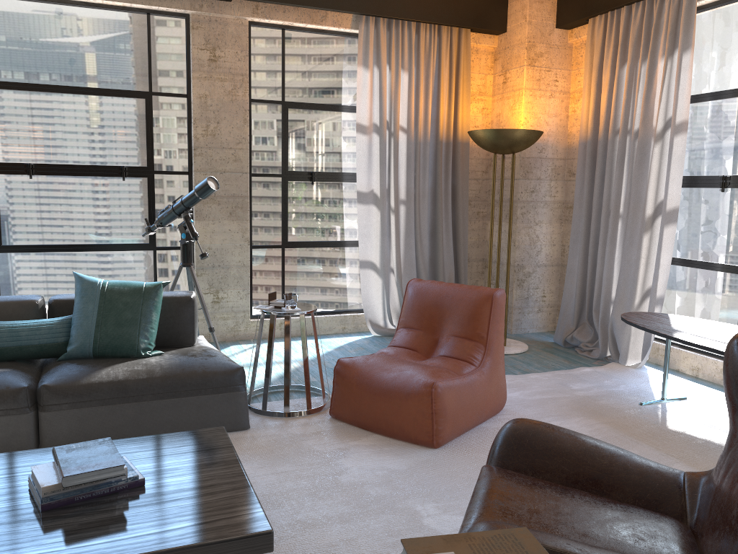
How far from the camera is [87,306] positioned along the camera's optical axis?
3.51m

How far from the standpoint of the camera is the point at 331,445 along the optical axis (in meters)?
3.34

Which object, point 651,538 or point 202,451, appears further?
point 202,451

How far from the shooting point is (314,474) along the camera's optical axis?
2.99 m

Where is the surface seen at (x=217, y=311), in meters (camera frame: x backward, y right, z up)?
(-5.50, -1.31, -0.30)

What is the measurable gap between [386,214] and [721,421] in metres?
3.10

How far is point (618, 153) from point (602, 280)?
1.03 meters

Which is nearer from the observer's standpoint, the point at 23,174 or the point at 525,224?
the point at 23,174

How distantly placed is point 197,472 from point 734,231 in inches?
158

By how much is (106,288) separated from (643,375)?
371cm

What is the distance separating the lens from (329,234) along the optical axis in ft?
19.2

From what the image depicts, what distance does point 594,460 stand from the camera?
2.06 m

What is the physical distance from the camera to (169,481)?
7.27 feet

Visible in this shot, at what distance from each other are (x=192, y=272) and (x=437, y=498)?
8.93 feet

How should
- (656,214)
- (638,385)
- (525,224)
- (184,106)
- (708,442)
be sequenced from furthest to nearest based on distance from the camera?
(525,224), (184,106), (656,214), (638,385), (708,442)

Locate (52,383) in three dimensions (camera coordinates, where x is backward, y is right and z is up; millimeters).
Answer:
(-3158, -1565, -525)

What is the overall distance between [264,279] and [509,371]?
2285mm

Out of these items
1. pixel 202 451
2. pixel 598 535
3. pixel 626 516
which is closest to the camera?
pixel 598 535

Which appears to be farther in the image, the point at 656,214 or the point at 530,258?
the point at 530,258

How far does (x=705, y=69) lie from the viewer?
4.66 meters

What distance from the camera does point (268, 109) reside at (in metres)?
5.50

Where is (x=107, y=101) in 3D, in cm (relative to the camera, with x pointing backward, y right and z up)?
(-503, -206, 138)

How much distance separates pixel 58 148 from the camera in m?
4.95
